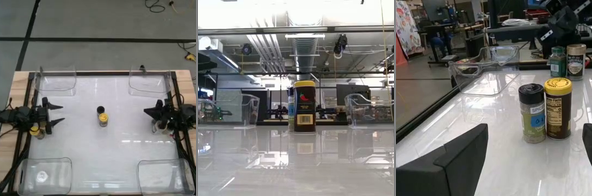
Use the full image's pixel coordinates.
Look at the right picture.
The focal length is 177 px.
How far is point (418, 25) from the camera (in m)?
4.96
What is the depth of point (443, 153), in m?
0.07
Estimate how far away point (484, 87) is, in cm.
62.3
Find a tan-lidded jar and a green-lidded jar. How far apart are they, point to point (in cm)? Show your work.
Tan-lidded jar: at (577, 59), depth ~ 56.8 cm
Green-lidded jar: at (557, 61), depth ~ 59.6 cm
Offset across the image ~ 5.6 cm
Depth offset = 59.6 - 56.8 = 2.8 cm
Distance = sqrt(offset across the image**2 + depth offset**2) = sqrt(5.6**2 + 2.8**2) = 6.3 cm
